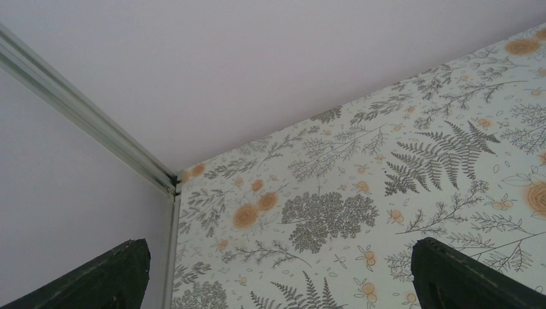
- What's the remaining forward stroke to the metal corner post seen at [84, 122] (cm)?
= 32.5
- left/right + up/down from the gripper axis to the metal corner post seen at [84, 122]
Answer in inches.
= left 11.6 / down 2.5
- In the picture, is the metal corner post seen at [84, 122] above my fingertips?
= yes
